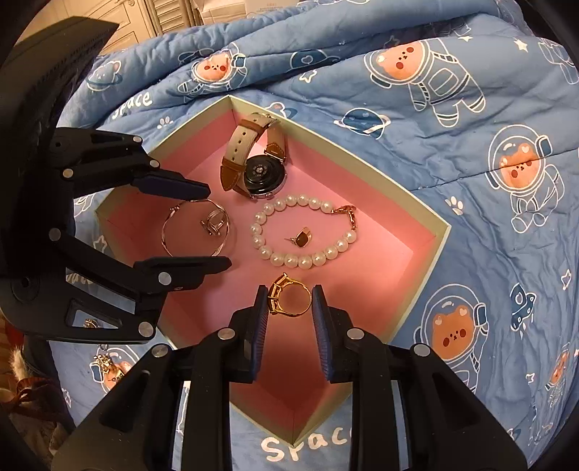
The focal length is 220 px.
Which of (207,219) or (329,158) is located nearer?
(329,158)

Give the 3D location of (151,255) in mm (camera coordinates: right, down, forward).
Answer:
(-113, 18, 158)

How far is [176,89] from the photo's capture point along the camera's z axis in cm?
19.2

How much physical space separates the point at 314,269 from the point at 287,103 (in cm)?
17.9

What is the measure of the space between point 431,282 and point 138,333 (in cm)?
18.6

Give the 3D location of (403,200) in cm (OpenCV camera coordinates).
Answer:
(7.2, -2.1, 12.5)

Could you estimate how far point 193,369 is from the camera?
0.06m

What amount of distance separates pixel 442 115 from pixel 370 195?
0.11 metres

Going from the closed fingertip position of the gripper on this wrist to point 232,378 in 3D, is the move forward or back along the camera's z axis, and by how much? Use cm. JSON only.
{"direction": "back", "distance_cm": 6.3}

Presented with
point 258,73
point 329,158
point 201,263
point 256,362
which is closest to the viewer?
point 256,362

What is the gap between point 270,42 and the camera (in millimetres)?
166

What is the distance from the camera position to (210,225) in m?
0.17

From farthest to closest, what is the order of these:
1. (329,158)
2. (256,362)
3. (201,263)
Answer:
(329,158) > (201,263) > (256,362)

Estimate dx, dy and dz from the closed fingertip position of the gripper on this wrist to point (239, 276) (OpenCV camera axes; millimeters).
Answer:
(-36, -7, 22)

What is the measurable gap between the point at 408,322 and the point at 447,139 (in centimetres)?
16.3

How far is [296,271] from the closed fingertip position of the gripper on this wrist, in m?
0.03

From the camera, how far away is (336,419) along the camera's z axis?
10.8cm

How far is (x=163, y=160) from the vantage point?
15.2 cm

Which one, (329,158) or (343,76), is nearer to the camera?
(329,158)

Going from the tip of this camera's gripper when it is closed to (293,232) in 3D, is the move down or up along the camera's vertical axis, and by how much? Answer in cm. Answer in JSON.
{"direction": "up", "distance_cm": 3.8}

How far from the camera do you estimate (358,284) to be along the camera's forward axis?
14.6 centimetres

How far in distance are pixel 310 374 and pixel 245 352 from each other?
76 millimetres

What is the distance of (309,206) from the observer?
6.66 inches

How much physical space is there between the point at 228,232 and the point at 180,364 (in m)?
0.11

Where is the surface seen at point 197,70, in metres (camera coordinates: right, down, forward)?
(-0.107, -0.190, 0.190)

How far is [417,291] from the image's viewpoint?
95 mm

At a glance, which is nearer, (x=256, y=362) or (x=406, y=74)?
(x=256, y=362)
